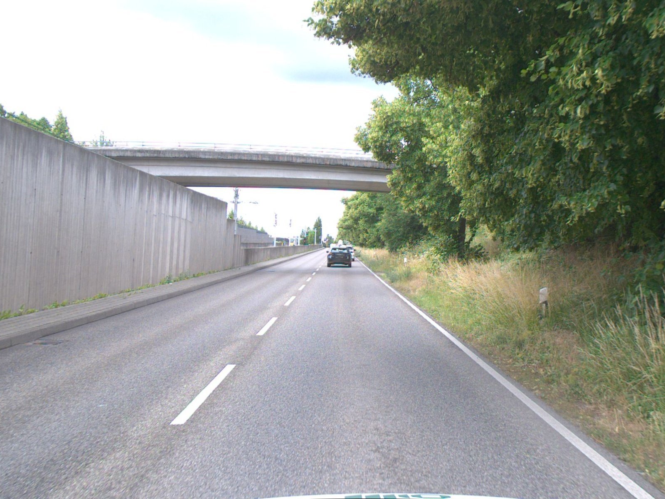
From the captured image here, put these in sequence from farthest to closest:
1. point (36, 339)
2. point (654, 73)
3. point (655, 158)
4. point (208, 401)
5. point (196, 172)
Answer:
point (196, 172), point (36, 339), point (655, 158), point (208, 401), point (654, 73)

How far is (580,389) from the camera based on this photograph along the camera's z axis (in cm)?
709

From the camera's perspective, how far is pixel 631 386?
21.4ft

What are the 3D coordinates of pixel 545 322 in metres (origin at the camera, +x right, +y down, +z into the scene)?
(3.20, 1.06, 9.98)

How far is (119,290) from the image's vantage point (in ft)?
59.8

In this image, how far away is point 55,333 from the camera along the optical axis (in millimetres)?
11617

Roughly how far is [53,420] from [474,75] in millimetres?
7445

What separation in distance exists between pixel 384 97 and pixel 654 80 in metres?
17.5

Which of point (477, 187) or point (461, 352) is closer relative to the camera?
point (461, 352)

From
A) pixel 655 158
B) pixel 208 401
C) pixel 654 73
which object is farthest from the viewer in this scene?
pixel 655 158

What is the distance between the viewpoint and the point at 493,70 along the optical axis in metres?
9.44

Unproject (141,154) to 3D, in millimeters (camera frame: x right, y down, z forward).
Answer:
(-10518, -5024, 37481)

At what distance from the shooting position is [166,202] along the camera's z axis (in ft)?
73.8

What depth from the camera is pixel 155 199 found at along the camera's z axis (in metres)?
21.2

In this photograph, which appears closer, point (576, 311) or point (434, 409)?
point (434, 409)

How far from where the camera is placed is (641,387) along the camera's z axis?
6.54 meters

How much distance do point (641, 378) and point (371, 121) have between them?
56.8 feet

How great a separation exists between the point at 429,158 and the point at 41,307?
12.6 m

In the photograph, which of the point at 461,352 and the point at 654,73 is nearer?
the point at 654,73

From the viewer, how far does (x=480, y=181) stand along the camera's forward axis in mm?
11955

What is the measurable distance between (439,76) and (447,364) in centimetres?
437

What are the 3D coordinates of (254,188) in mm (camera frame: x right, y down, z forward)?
(-4851, -3630, 42114)

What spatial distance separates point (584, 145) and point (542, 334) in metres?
3.80
